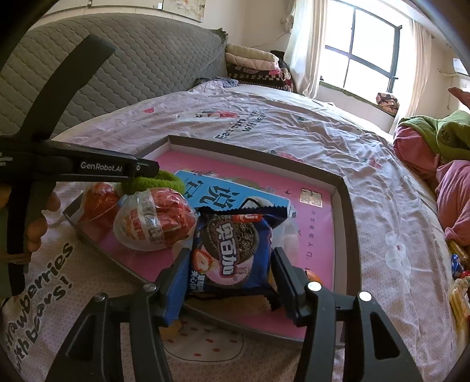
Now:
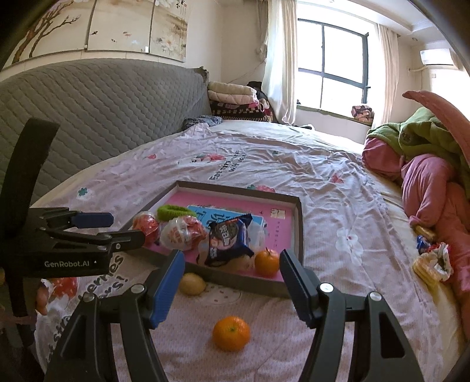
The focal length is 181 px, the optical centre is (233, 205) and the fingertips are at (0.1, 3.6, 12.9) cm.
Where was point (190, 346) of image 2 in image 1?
out of view
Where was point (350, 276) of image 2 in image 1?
[401, 313]
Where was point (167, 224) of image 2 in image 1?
[126, 201]
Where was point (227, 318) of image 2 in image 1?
out of view
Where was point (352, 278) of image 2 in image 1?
[403, 315]
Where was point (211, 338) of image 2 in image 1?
out of view
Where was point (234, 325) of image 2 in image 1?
out of view
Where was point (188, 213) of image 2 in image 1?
[168, 183]
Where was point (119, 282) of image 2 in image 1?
[61, 288]
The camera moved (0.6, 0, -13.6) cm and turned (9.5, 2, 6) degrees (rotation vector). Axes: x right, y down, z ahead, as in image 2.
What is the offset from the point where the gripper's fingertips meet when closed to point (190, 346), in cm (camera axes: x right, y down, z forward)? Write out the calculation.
Match in image 1: out of view, so can't triangulate
Depth by eye ~ 15.0 cm
Right of the camera ~ -4.7 cm
Down from the camera ~ 15.5 cm
Offset = (right, down, depth) - fingertips = (-4.7, 15.5, 15.0) - (0.1, 3.6, 12.9) = (-4.8, 11.9, 2.1) cm
Would the fingertips close on that exact spot? no
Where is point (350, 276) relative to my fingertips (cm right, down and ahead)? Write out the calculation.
Match in image 1: (401, 313)
Lens distortion: too large to triangulate
Depth by eye ~ 22.4 cm
Right of the camera ~ 18.4 cm
Down from the camera ~ 11.2 cm
Offset = (right, down, depth) - fingertips = (18.4, 11.2, 22.4) - (0.1, 3.6, 12.9) = (18.3, 7.6, 9.5) cm
Would the fingertips close on that exact spot? no
